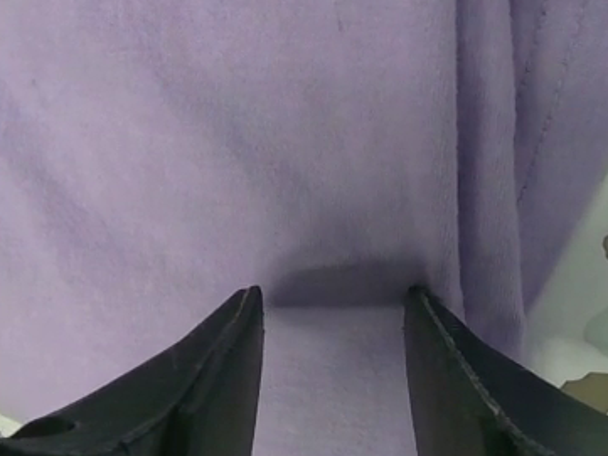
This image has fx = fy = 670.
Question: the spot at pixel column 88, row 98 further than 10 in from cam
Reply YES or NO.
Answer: NO

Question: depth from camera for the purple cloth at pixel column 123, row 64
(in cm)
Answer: roughly 13.8 cm

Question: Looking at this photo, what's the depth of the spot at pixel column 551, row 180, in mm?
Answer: roughly 128 mm

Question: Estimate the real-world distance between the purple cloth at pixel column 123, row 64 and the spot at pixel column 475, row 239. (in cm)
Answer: roughly 8.0 cm

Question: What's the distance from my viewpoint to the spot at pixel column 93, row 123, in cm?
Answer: roughly 15.2 cm

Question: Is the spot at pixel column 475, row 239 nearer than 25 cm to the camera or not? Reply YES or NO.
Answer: YES

